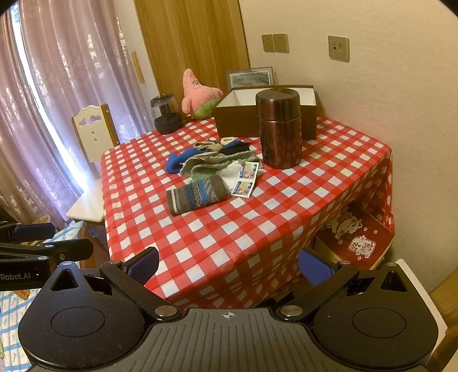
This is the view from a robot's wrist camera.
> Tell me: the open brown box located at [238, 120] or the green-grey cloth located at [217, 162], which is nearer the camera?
the green-grey cloth
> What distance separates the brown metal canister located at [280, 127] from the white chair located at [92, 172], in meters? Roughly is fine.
roughly 1.51 m
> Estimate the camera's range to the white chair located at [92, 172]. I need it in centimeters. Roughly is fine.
roughly 142 cm
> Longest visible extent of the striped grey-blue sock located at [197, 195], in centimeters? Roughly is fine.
roughly 15 cm
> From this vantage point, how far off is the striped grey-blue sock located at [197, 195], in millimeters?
roughly 507 mm
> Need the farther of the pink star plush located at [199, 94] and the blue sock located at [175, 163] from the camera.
the pink star plush
